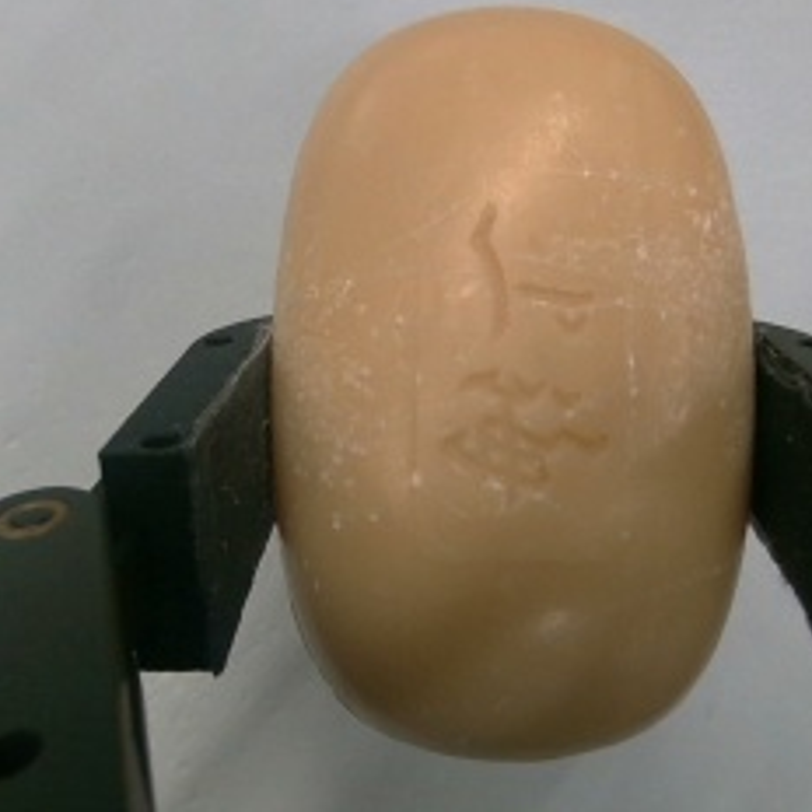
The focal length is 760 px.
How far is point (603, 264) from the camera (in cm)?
8.3
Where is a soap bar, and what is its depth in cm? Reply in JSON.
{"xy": [512, 316], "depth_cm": 8.1}
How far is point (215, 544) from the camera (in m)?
0.079
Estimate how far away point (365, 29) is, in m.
0.169
